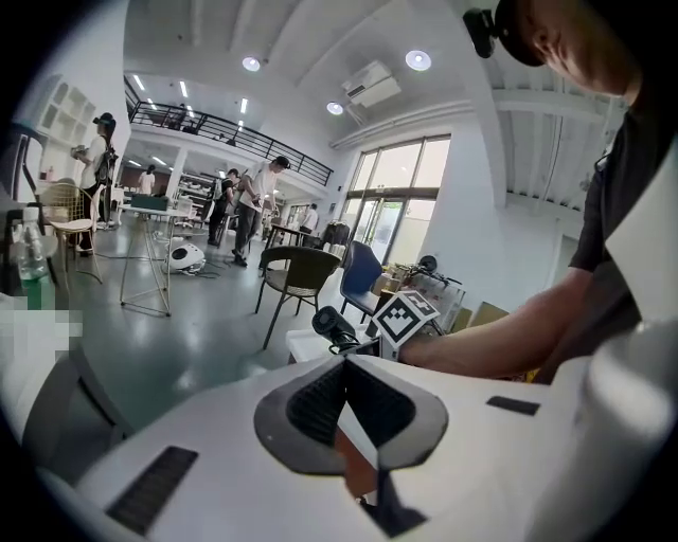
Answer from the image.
farther one between the spot at pixel x=413, y=190 and the spot at pixel x=369, y=265 ... The spot at pixel x=413, y=190.
which farther the spot at pixel x=305, y=139 or the spot at pixel x=286, y=209 ... The spot at pixel x=286, y=209.
the spot at pixel x=387, y=286 z distance from camera ... 2.72 m.
the spot at pixel x=310, y=332 vs the spot at pixel x=249, y=252 closest ... The spot at pixel x=310, y=332.
the spot at pixel x=413, y=190 to the spot at pixel x=249, y=252 straight line ... 3.92 m.
